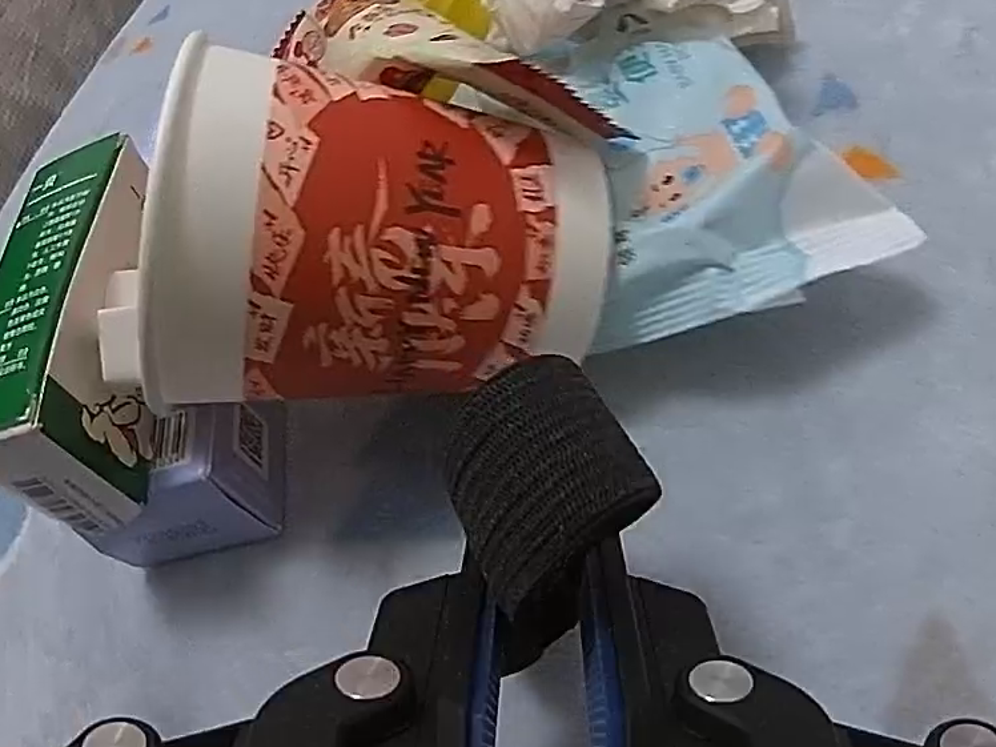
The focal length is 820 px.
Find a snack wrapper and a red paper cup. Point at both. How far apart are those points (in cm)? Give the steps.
Snack wrapper: at (737, 209), depth ≈ 14.8 cm
Red paper cup: at (337, 239), depth ≈ 12.7 cm
Difference in the image plane ≈ 6.9 cm
Depth difference = 14.8 - 12.7 = 2.1 cm
Distance = √(difference in the image plane² + depth difference²) = √(6.9² + 2.1²) = 7.2 cm
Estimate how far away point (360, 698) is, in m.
0.072
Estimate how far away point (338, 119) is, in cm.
13.1
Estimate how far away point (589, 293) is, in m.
0.148
